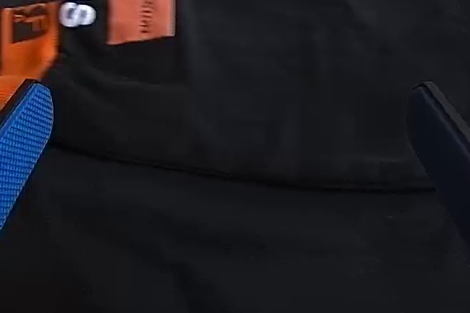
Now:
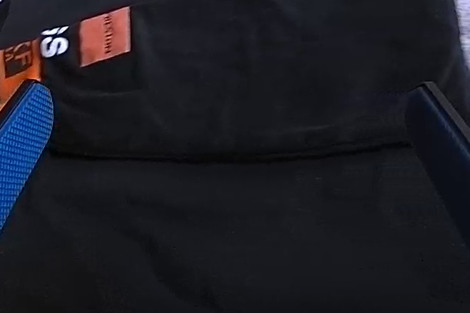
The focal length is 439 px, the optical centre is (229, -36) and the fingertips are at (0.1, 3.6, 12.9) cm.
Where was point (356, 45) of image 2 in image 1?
[437, 69]
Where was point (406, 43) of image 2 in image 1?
out of view
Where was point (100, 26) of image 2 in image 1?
out of view
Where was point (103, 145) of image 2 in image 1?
[130, 147]
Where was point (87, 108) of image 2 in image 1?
[113, 99]
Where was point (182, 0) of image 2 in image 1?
out of view
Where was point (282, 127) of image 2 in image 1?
[352, 154]
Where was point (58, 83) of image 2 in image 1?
[78, 61]
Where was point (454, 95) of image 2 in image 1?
out of view
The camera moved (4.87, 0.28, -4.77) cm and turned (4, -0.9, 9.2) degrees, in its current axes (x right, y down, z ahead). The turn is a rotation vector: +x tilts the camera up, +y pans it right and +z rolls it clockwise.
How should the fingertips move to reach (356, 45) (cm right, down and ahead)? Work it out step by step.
Match in image 1: (437, 69)
Lens distortion: too large to triangulate
Estimated depth ≈ 25.8 cm
Right of the camera ≈ 7.8 cm
Down from the camera ≈ 5.0 cm
From the fingertips = (right, down, depth) - fingertips = (7.8, 5.0, 25.8) - (0.1, 3.6, 12.9) = (7.7, 1.4, 12.9) cm
Between the fingers? no
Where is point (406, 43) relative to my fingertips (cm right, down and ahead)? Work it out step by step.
Match in image 1: out of view, so can't triangulate
Estimated depth ≈ 24.3 cm
Right of the camera ≈ 10.6 cm
Down from the camera ≈ 4.7 cm
From the fingertips = (right, down, depth) - fingertips = (10.6, 4.7, 24.3) - (0.1, 3.6, 12.9) = (10.5, 1.1, 11.4) cm
Between the fingers? no
